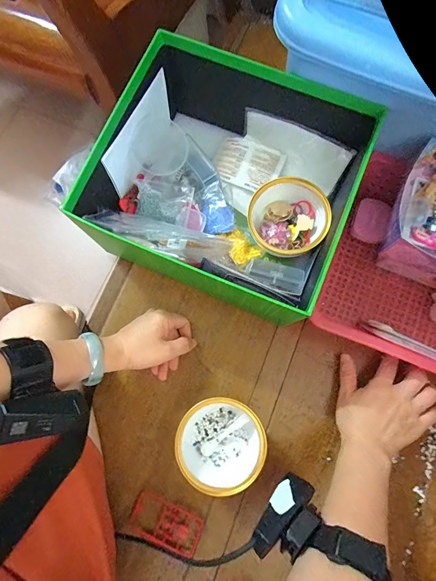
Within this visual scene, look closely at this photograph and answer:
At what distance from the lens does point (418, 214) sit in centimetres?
36.8

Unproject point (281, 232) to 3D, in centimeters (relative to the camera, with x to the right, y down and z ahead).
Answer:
(8.2, -7.5, 41.4)

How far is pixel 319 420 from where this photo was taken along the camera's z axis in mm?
411

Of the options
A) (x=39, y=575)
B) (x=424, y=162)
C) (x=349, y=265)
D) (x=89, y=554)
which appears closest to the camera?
(x=39, y=575)

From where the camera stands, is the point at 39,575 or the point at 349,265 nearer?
the point at 39,575

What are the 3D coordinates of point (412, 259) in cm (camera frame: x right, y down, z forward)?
(21.1, -3.4, 34.7)

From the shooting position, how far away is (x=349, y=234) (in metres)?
0.46

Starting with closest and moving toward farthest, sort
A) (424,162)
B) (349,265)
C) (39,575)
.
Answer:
1. (39,575)
2. (424,162)
3. (349,265)

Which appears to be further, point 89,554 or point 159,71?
point 159,71

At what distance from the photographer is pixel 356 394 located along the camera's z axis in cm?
38.6

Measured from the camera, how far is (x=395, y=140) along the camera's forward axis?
37.5cm

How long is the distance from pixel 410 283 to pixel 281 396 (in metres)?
0.24

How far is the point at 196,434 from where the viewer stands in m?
0.40

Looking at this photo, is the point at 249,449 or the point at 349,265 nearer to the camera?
the point at 249,449

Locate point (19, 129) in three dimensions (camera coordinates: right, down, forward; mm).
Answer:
(-654, -530, 1053)

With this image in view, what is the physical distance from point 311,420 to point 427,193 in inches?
12.11

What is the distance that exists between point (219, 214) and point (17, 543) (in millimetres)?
394

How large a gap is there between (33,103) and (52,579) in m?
1.15

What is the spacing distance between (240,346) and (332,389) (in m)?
0.13

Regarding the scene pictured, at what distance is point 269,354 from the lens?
1.409 ft

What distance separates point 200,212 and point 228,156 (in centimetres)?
10.9

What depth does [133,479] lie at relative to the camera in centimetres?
39.9

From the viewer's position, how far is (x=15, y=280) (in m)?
0.91
